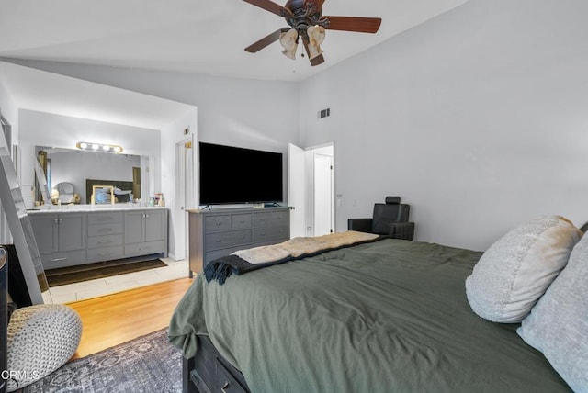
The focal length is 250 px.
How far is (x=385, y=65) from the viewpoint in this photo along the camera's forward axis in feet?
11.7

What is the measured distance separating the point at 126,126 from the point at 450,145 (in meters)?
5.05

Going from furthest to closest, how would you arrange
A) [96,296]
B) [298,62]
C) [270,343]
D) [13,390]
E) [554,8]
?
[298,62], [96,296], [554,8], [13,390], [270,343]

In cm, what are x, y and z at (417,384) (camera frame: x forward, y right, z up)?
(58, 28, -43)

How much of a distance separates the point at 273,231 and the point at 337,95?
2.47 meters

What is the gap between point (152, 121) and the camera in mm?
4359

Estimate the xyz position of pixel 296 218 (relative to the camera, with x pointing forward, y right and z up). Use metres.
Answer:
(4.52, 0.04, -0.38)

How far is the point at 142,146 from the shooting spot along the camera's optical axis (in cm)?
466

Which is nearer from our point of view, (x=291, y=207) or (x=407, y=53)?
(x=407, y=53)

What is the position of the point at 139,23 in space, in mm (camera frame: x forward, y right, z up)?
(2336, -1418, 1587)

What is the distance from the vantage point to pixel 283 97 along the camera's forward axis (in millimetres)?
4723

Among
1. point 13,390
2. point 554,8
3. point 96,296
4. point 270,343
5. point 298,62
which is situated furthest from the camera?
point 298,62

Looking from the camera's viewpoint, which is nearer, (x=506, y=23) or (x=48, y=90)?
(x=506, y=23)

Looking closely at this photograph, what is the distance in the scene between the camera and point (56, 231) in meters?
3.55

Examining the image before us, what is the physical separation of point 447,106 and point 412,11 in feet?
3.78

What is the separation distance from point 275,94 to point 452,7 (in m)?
2.75

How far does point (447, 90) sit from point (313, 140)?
222 centimetres

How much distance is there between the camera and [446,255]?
1660 millimetres

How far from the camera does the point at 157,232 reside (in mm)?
4406

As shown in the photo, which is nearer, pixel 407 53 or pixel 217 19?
pixel 217 19

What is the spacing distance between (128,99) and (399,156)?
12.1ft

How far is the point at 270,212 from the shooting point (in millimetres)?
4105

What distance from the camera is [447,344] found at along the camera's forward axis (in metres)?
0.68
